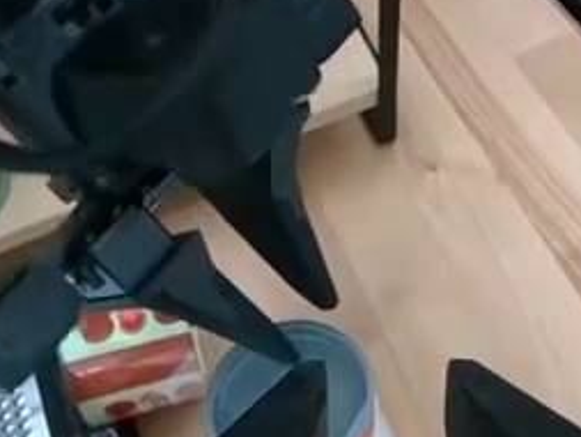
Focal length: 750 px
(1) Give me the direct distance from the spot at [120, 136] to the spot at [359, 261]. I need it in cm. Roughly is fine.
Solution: 20 cm.
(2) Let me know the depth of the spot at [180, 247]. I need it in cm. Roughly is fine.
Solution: 24 cm.
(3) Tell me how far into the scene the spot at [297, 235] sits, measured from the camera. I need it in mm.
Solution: 278 mm.
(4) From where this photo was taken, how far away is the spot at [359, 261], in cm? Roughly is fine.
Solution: 40 cm.
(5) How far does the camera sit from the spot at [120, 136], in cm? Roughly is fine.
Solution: 22 cm.
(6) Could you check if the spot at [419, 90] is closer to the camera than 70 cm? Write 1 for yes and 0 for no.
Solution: 1
